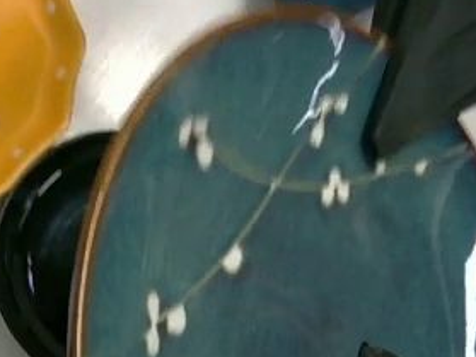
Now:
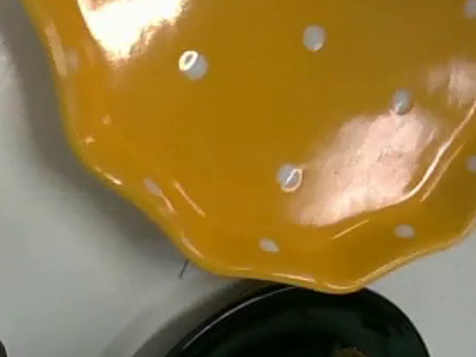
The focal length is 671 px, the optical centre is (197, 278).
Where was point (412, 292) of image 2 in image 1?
hidden
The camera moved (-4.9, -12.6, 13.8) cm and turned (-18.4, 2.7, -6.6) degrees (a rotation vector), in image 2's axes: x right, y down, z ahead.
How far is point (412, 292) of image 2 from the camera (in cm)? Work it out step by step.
In image 1: hidden, so can't triangulate
Depth ≈ 28.3 cm
